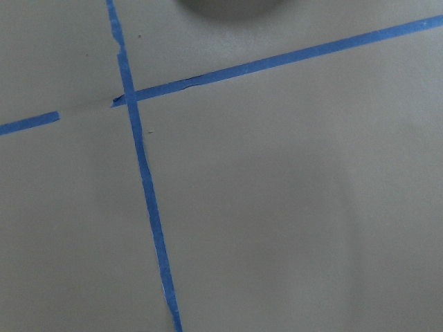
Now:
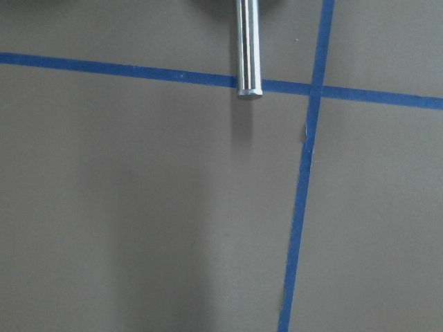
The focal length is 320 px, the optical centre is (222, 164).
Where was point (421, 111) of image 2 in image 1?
out of view
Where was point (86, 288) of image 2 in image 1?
[410, 262]
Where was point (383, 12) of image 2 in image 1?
out of view
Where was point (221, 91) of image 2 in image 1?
out of view
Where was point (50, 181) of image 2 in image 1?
[336, 164]
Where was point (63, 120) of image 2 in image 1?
[328, 102]
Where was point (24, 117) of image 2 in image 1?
[290, 113]
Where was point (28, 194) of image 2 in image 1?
[317, 186]
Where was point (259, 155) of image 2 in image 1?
out of view
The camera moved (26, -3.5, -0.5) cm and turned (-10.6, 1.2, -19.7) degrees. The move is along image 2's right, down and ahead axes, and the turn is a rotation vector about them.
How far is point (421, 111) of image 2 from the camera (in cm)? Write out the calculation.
Match in image 1: out of view, so can't triangulate
Estimated depth ~ 27.8 cm
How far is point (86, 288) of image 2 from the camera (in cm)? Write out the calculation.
Match in image 1: (410, 262)
Lens distortion: small
Without the rotation = (410, 262) rotated by (10.6, -1.2, 19.7) degrees = (360, 252)
Parallax in x = 360 - 86 = 274 px
Pixels from centre = 360 - 222 = 138 px
Depth = (focal length * move right - pixels from centre * move ahead) / parallax = (320 * 26 - 138 * (-0.5)) / 274 = (8320 - (-69)) / 274 = 8389 / 274 = 30.6 cm
